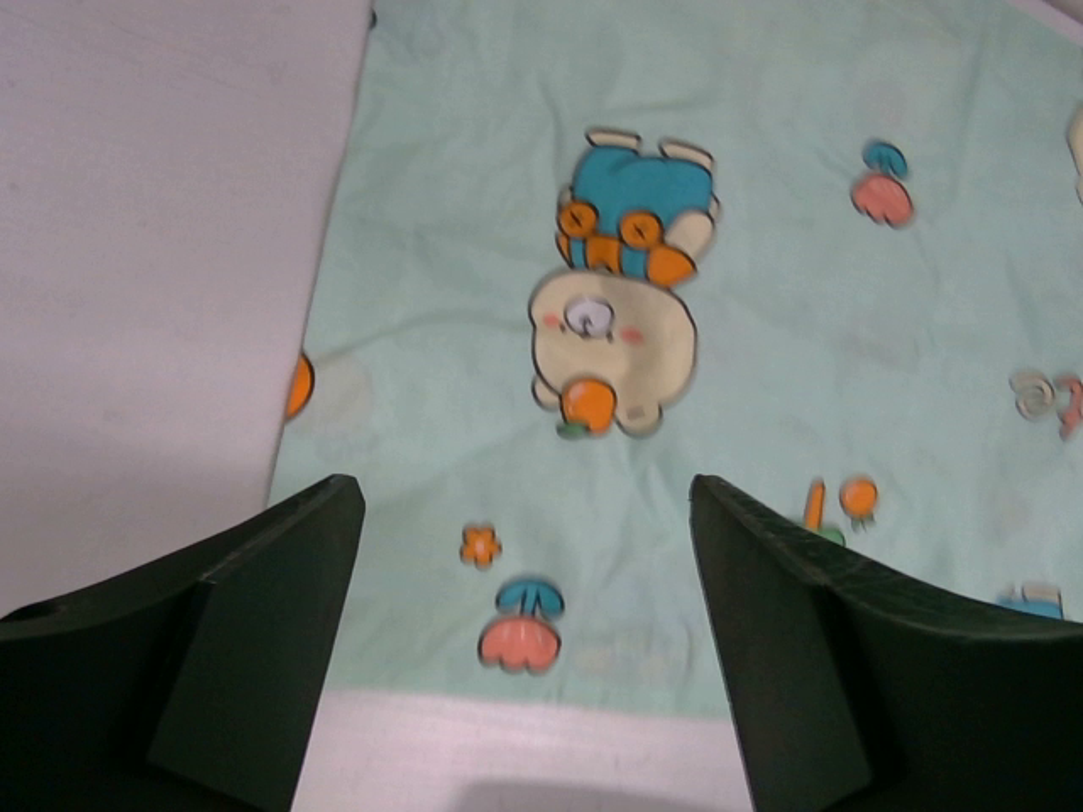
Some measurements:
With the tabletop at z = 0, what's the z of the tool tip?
The drop is 107 mm.
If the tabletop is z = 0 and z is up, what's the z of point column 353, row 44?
It's 0 mm up.
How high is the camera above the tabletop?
It's 250 mm up.
